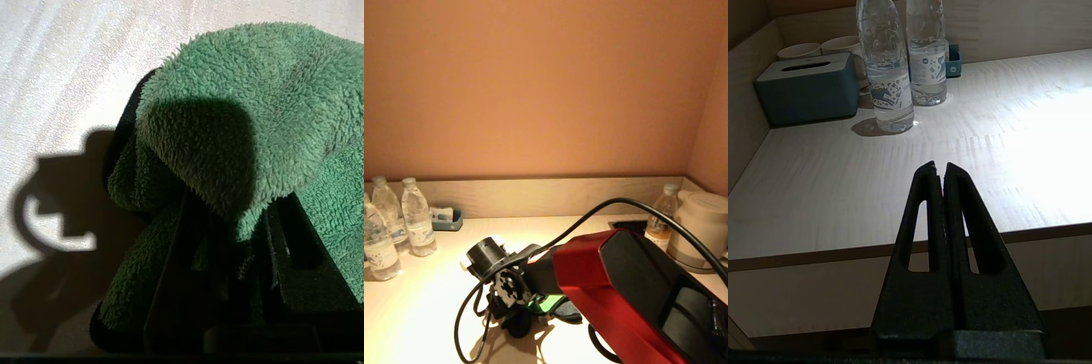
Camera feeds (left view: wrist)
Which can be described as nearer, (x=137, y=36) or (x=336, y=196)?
(x=336, y=196)

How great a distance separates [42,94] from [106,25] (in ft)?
0.13

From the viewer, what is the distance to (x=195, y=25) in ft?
0.47

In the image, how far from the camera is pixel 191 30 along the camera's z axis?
144mm

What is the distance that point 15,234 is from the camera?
139mm

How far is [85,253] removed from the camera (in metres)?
0.14

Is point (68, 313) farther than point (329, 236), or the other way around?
point (68, 313)

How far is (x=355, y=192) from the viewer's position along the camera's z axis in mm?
120

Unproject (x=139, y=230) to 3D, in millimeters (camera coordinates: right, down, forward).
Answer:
(-19, 22, 147)

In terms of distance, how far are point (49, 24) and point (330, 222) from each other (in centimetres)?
13.7

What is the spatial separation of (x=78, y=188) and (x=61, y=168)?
0.01 meters

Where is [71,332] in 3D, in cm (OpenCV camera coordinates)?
(-4.8, 6.5, 14.5)

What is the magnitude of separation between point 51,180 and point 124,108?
0.04 metres

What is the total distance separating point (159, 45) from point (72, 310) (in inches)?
4.75

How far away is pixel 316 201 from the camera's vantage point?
4.74 inches

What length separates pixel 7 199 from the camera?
13.8cm

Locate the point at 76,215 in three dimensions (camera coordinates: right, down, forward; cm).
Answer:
(-4.4, 1.4, 14.2)

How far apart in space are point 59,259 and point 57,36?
0.301 feet

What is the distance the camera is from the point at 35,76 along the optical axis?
137mm

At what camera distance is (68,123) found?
139 mm
